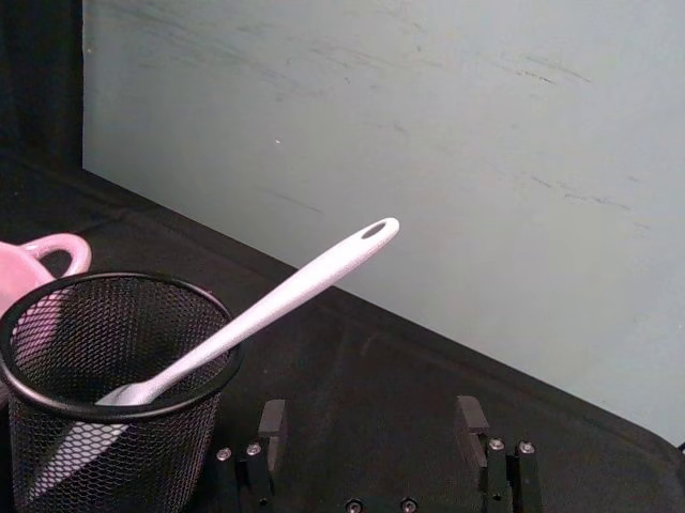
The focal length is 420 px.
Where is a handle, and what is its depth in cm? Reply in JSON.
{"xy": [360, 246], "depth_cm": 17.0}
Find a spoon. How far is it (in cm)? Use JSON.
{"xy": [301, 285], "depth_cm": 16.9}
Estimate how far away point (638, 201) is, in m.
0.61
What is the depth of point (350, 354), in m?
0.36
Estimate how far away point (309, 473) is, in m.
0.28
